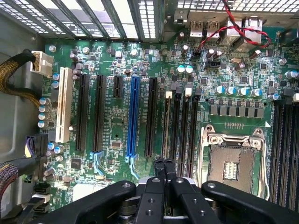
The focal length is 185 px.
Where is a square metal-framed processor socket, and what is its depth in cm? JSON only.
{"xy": [231, 163], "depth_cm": 21.1}
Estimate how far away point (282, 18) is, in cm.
18.1
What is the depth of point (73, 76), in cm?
21.0
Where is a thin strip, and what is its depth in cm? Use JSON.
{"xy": [167, 126], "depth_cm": 21.3}
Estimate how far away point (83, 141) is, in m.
0.22
